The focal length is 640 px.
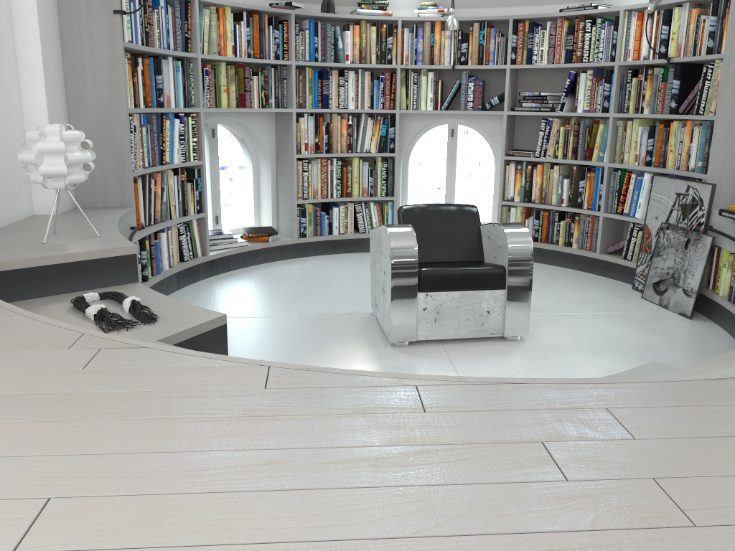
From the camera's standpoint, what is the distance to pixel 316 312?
4.15m

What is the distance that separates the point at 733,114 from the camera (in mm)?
4024

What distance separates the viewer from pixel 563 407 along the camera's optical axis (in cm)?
137

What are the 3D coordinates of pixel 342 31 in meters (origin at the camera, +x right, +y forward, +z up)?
(-0.23, 5.64, 2.00)

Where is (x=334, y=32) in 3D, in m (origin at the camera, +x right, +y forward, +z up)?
(-0.28, 5.36, 1.89)

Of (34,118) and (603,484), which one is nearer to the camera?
(603,484)

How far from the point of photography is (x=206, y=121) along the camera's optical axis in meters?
5.29

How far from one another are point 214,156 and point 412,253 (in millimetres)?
6640

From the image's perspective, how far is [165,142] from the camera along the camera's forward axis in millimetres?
4349

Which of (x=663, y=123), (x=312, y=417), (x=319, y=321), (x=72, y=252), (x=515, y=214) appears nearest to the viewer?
(x=312, y=417)

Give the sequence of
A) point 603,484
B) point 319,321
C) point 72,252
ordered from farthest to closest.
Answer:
point 319,321 → point 72,252 → point 603,484

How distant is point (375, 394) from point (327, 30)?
4.49 meters

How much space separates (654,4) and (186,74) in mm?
3239

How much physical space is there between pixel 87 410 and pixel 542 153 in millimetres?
4685

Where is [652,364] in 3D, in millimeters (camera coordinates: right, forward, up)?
(1309, 2926, -499)

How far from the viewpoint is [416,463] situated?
1.14 m

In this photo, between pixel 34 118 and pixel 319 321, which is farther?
pixel 319 321

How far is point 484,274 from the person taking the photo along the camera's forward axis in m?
3.57

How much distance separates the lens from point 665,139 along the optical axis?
4.56m

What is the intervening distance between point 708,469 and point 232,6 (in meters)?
4.60

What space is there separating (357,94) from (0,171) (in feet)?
10.2

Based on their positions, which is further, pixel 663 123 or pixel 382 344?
pixel 663 123

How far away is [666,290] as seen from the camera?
4326 mm
